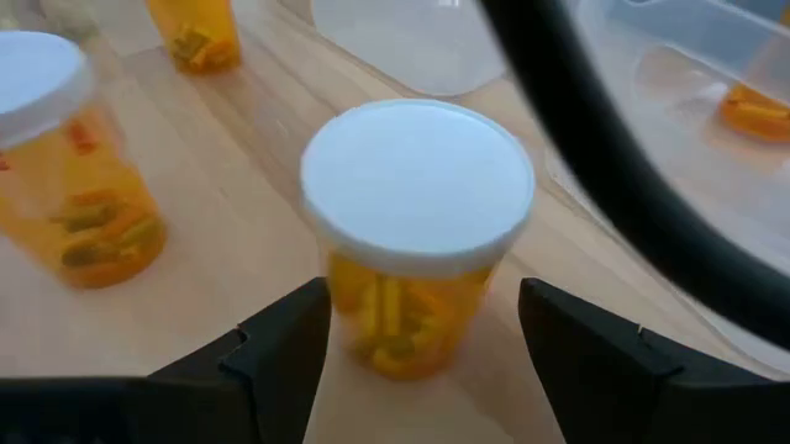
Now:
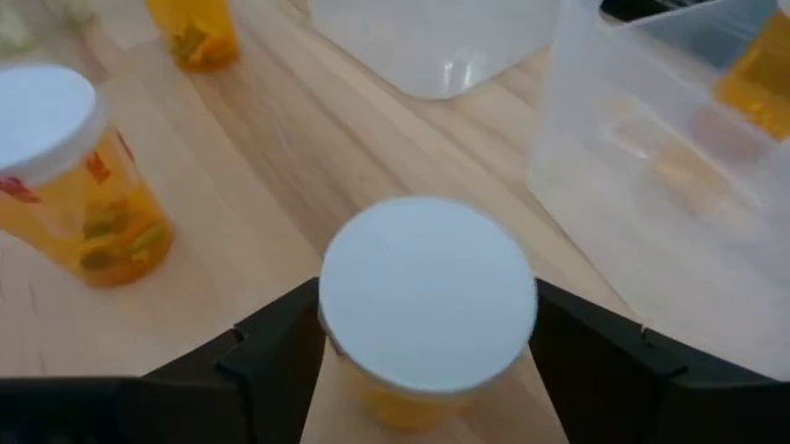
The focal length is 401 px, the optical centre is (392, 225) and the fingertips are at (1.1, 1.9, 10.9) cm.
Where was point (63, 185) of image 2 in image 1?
[38, 150]
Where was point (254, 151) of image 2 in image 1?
[257, 147]
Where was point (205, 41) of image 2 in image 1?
[207, 45]
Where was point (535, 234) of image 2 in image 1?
[569, 228]
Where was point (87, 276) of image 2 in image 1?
[70, 275]
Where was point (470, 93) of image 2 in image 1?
[480, 90]
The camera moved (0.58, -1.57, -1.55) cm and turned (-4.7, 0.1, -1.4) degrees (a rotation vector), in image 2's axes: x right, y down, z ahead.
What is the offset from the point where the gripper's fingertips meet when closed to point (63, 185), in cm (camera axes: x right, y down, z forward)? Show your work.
In image 1: (38, 150)
Lens distortion: small
With the camera's turn undone = (38, 150) rotated by (4.7, -0.1, 1.4) degrees = (32, 106)
Shift in y = 106 − 185 = -79 px
Pixels from centre = 106 − 225 = -119 px
Depth = (focal length × move down − pixels from centre × move ahead) / shift = (401 × (-1.57) − (-119) × (-1.55)) / (-79) = (-629.57 − 184.45) / (-79) = -814.02 / (-79) = 10.3 cm
Right of the camera ≈ -8.6 cm
Down from the camera ≈ -1.0 cm
Offset = (right, down, depth) − fingertips = (-8.6, -1.0, 10.3) − (1.1, 1.9, 10.9) = (-9.7, -2.9, -0.6) cm
If I closed now, would that point be between the fingertips? no
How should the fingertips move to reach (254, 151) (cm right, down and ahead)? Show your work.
In image 1: (257, 147)
Lens distortion: small
With the camera's turn undone = (257, 147) rotated by (4.7, -0.1, 1.4) degrees = (256, 109)
Shift in y = 109 − 151 = -42 px
Pixels from centre = 109 − 225 = -116 px
Depth = (focal length × move down − pixels from centre × move ahead) / shift = (401 × (-1.57) − (-116) × (-1.55)) / (-42) = (-629.57 − 179.8) / (-42) = -809.37 / (-42) = 19.3 cm
Right of the camera = (x − centre x) × depth / focal length = (254 − 392) × 19.3 / 401 = -6.6 cm
Down from the camera = (y − centre y) × depth / focal length = (151 − 225) × 19.3 / 401 = -3.6 cm
Offset = (right, down, depth) − fingertips = (-6.6, -3.6, 19.3) − (1.1, 1.9, 10.9) = (-7.7, -5.5, 8.4) cm
If I closed now, would that point be between the fingertips? no
